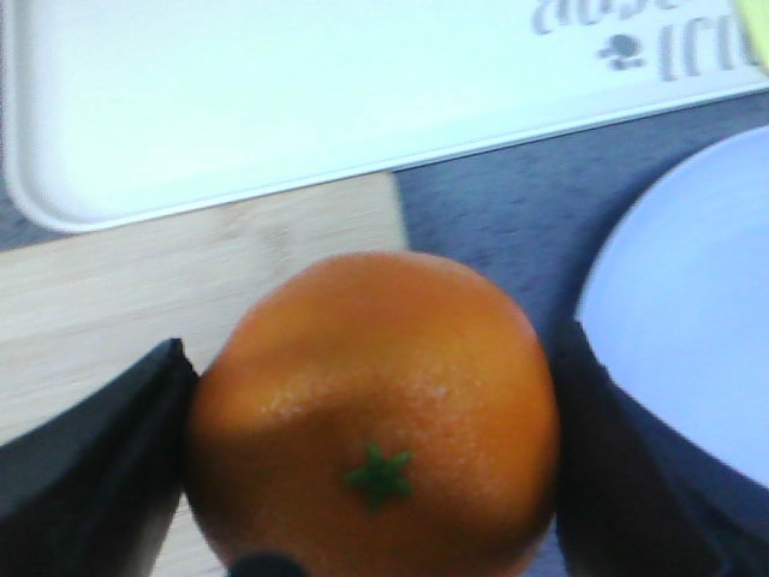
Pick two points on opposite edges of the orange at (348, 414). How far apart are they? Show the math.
Physical span ≈ 6.2 cm
Endpoints: (190, 414), (556, 414)
Span in pixels = 556 − 190 = 366 px
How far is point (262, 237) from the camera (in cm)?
23.2
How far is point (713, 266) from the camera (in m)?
0.256
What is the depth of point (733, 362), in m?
0.246
